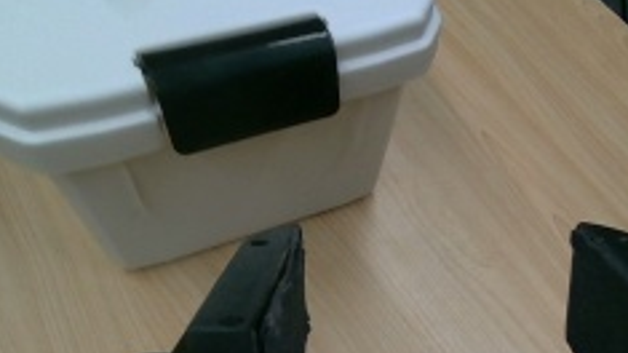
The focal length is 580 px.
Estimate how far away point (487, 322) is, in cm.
32.6
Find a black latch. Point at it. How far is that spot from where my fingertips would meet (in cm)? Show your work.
Where the fingertips would meet: at (435, 260), depth: about 11.2 cm
Black latch: at (239, 81), depth: about 20.9 cm
Forward = object depth - fingertip depth = 20.9 - 11.2 = 9.7 cm
Right of the fingertips: about -6.3 cm
Down from the fingertips: about -5.9 cm
Total distance = sqrt(forward^2 + right^2 + down^2) = sqrt(9.7^2 + (-6.3)^2 + (-5.9)^2) = 13.0 cm
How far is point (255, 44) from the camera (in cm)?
21.1
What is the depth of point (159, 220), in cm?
27.5
